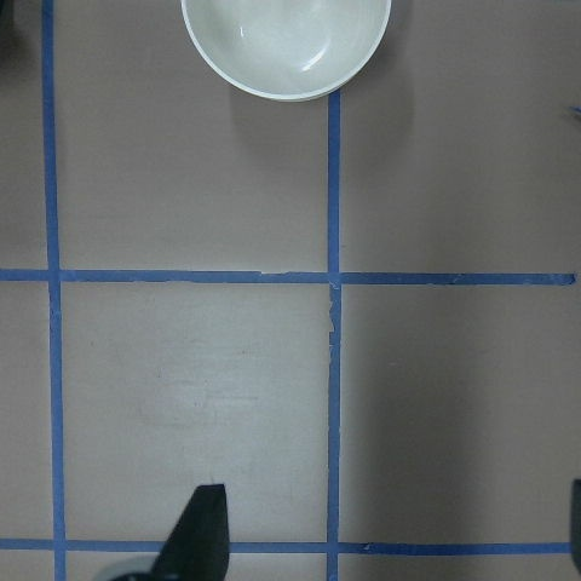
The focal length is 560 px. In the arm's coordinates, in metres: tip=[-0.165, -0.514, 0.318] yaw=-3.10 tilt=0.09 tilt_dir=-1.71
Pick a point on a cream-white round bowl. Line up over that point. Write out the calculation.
Cream-white round bowl: at (280, 49)
Going straight down, the gripper lands at: (363, 351)
Offset right in the image ≈ -0.063 m
Offset up in the image ≈ 0.254 m
Image right, in the arm's axes = (cos(yaw), sin(yaw)) = (cos(-3.10), sin(-3.10)) = (-0.999, -0.042)
Image up, in the arm's axes = (-sin(yaw), cos(yaw)) = (0.042, -0.999)
Move = offset right × image right + offset up × image up = -0.063 × (-0.999, -0.042) + 0.254 × (0.042, -0.999) = (0.074, -0.251) m
Goal = tip + move = (-0.165, -0.514) + (0.074, -0.251) = (-0.091, -0.765) m
Distance to move = √(0.074² + (-0.251)²) = 0.262 m
Lined up before the move (within 0.02 m)? 0.262 ≥ 0.02, so no
